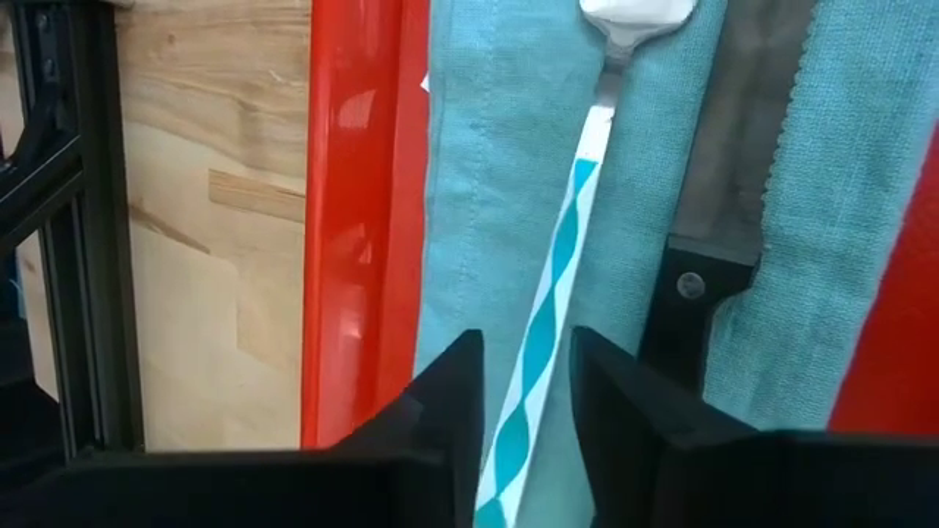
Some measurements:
Q: Horizontally in the camera view, the space between the teal-and-white striped handle at column 565, row 250 and the dark-handled knife at column 732, row 176 lies on which side of the teal-and-white striped handle at column 565, row 250, right or left?
A: right
Q: Turn the photo upside down with a half-turn. Is the dark-handled knife at column 732, row 176 then to the left or right of the teal-and-white striped handle at column 565, row 250?
A: left
